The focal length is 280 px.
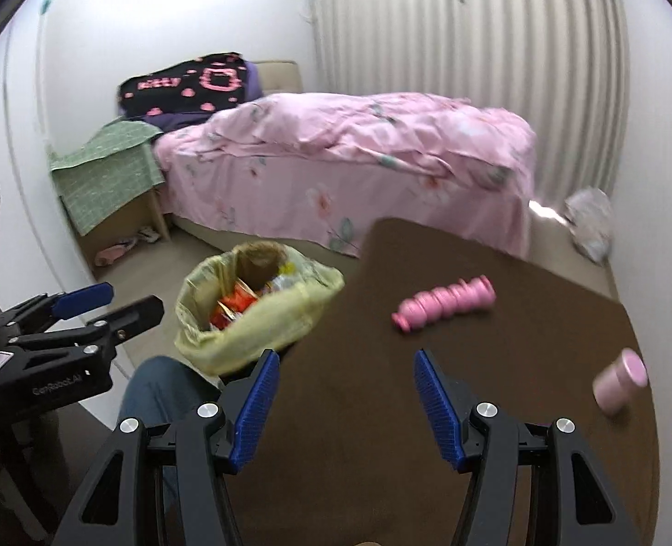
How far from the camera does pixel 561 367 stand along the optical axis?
26.1 centimetres

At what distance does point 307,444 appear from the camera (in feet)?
0.691

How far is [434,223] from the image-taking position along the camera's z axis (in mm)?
586

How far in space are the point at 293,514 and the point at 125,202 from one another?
1.701m

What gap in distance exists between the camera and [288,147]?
726 mm

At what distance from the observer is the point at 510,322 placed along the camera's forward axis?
12.75 inches

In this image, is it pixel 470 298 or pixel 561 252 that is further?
pixel 561 252

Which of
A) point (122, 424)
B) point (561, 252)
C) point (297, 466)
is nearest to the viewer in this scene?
point (122, 424)

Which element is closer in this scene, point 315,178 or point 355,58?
point 315,178

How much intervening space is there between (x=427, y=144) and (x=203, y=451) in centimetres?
61.3

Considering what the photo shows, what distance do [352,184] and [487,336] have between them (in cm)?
49.0

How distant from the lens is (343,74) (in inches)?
88.57

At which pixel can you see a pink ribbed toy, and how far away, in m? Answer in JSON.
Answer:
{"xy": [443, 304], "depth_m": 0.323}

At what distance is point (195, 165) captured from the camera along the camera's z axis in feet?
3.691

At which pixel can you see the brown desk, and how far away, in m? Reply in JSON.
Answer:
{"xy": [568, 369], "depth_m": 0.258}

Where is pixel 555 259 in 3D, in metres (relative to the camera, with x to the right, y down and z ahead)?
(1.248, -0.091, 1.271)

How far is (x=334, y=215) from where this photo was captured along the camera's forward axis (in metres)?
0.758

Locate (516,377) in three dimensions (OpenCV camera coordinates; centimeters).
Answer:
(20.4, 11.6, 25.9)

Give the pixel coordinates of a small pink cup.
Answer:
(620, 386)

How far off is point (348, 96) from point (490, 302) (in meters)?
0.765
